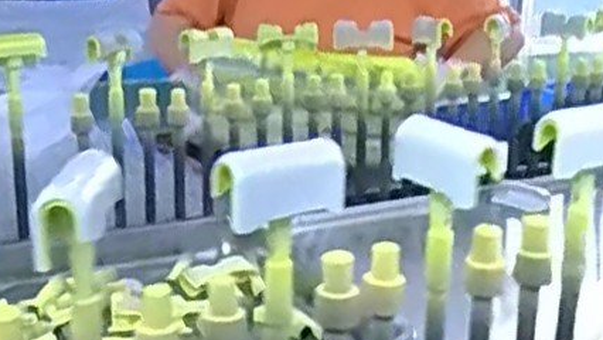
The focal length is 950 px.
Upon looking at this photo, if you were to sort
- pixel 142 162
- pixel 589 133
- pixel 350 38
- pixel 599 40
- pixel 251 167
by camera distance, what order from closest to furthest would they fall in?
1. pixel 251 167
2. pixel 589 133
3. pixel 142 162
4. pixel 350 38
5. pixel 599 40

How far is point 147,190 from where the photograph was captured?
1.191m

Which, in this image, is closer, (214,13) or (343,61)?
(343,61)

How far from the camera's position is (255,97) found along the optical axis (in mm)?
1218

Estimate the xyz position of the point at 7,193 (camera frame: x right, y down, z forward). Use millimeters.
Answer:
(-350, 28, 1119)

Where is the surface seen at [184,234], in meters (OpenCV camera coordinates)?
(-0.135, 0.075, 1.091)

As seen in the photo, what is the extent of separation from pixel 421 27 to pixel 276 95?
0.736ft

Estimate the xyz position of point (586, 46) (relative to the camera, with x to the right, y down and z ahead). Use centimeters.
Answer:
(42.9, -18.6, 143.9)

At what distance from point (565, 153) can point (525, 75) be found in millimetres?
844

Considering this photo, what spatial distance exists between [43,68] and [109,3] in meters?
0.392

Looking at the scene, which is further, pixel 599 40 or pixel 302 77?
pixel 599 40

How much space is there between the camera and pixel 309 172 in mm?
520

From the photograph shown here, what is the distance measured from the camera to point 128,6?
1.861 m

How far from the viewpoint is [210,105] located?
3.861 feet

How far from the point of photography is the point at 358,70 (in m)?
1.298

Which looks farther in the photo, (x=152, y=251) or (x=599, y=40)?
(x=599, y=40)

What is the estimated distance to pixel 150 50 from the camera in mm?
1731

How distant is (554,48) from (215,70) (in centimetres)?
53.3

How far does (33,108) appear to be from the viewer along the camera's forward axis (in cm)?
149.4

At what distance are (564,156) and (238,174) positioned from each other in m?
0.231

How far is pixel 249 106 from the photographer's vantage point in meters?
1.216

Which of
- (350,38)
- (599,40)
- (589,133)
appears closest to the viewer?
(589,133)

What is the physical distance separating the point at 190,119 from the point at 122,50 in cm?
13.1
